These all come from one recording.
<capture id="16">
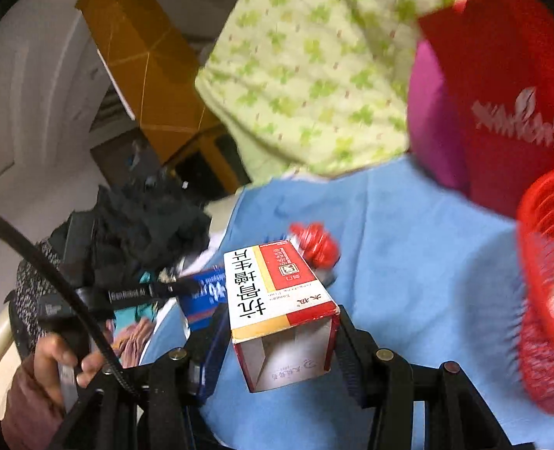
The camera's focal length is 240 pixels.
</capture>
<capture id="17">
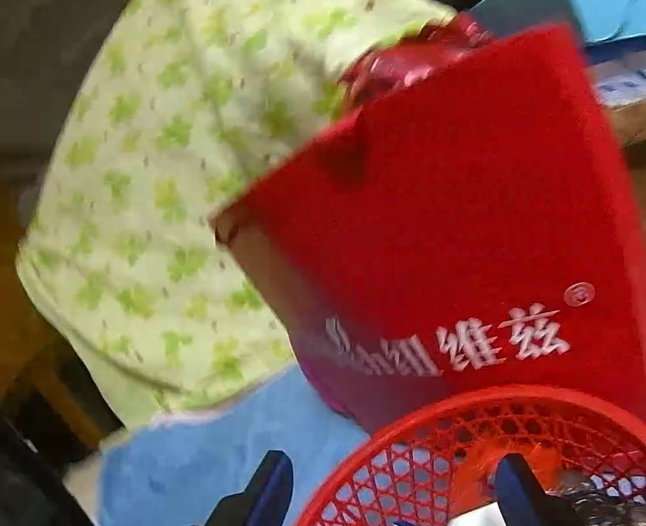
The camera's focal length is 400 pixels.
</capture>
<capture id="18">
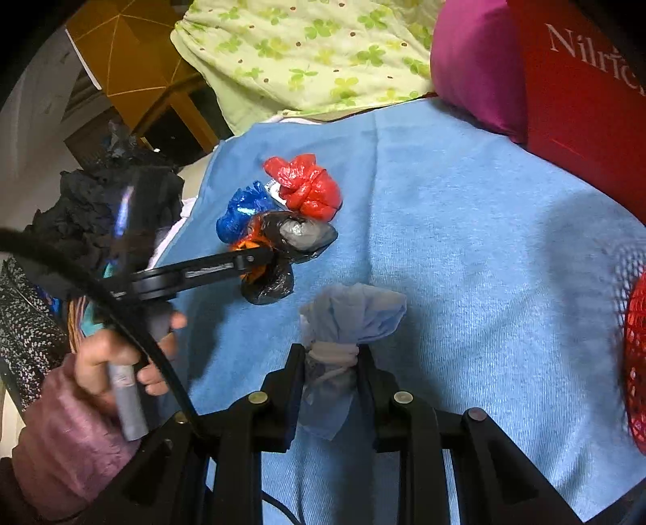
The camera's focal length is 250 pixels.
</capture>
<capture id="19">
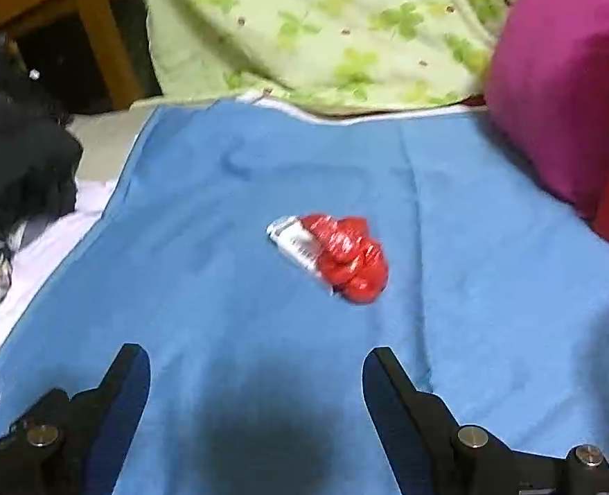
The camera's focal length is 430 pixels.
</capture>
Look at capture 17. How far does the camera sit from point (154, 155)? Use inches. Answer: Approx. 43.1 inches.
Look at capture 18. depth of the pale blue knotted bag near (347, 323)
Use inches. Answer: Approx. 4.5 inches.
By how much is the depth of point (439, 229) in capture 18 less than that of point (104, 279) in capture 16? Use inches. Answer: 16.7 inches.
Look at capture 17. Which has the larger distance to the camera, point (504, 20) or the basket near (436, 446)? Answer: Point (504, 20).
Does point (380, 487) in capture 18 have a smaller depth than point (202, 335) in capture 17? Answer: Yes.
